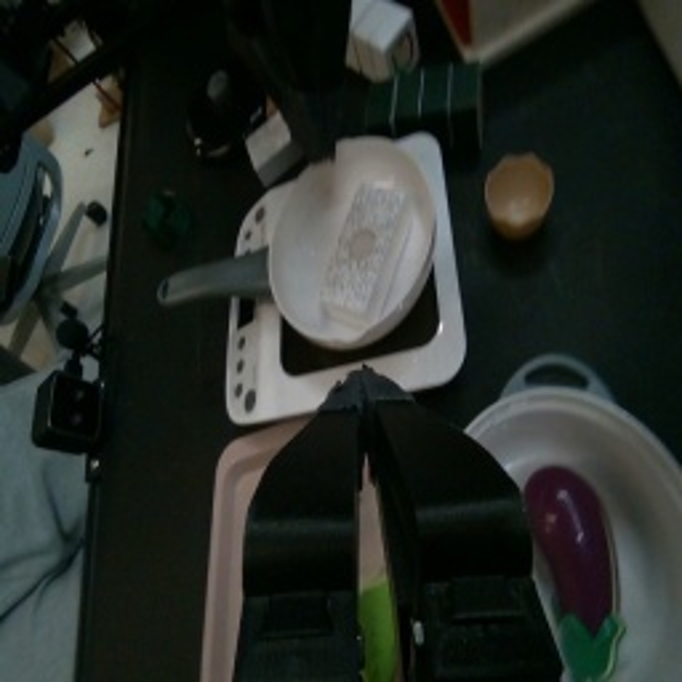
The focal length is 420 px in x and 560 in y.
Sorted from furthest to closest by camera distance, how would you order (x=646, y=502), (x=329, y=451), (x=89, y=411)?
(x=89, y=411), (x=646, y=502), (x=329, y=451)

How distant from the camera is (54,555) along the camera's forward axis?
1.662 ft

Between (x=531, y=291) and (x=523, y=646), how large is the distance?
9.28 inches

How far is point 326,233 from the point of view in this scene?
0.27 metres

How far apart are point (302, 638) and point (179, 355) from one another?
0.32m

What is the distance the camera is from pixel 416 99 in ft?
1.02

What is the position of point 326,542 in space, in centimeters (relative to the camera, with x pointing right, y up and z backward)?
(-0.3, -2.6, -7.1)

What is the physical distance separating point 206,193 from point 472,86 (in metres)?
0.26

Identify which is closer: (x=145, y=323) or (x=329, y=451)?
(x=329, y=451)

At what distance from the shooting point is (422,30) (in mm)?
370

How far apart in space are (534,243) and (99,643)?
374 mm

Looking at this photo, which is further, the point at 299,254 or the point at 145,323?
the point at 145,323

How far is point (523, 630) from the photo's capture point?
0.219 ft

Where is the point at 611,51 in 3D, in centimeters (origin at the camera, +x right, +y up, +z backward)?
(20.2, 16.3, -31.3)

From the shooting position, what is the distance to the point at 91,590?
0.32 meters

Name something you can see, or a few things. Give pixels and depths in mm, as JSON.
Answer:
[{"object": "pink tray", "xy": [233, 515], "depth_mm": 296}, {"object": "white bowl", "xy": [547, 440], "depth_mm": 225}]

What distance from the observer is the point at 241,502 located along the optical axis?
299 millimetres

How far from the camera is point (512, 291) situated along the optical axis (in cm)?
27.7
